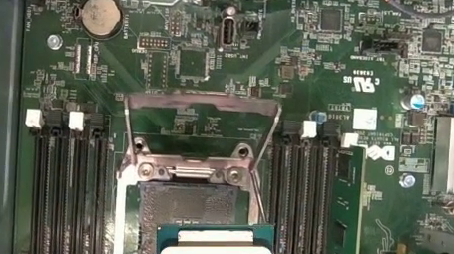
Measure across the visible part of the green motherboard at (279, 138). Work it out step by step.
Physical span ≈ 22.9 cm
Edge pixels: (19, 137), (436, 139)
Apparent span = sqrt((436 - 19)^2 + (139 - 137)^2) = 417 px
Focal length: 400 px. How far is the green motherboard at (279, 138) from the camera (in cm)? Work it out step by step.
Distance from the camera = focal length * physical span / apparent span = 400 * 22.9 / 417 = 22.0 cm
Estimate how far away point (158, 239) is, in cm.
14.5
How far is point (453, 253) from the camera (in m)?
0.178
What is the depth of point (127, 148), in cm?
21.2
